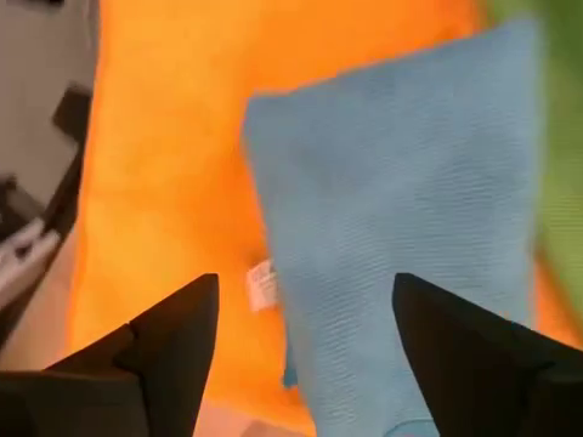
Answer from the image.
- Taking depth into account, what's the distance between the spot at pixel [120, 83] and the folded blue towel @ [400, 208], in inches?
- 6.0 inches.
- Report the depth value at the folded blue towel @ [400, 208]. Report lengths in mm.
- 149 millimetres.
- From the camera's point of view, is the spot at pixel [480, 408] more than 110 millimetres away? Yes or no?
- No.
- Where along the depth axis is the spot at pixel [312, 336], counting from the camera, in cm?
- 15.4 centimetres.
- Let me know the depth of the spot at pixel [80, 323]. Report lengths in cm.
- 21.0 centimetres.
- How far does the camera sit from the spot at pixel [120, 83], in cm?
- 19.8 centimetres.
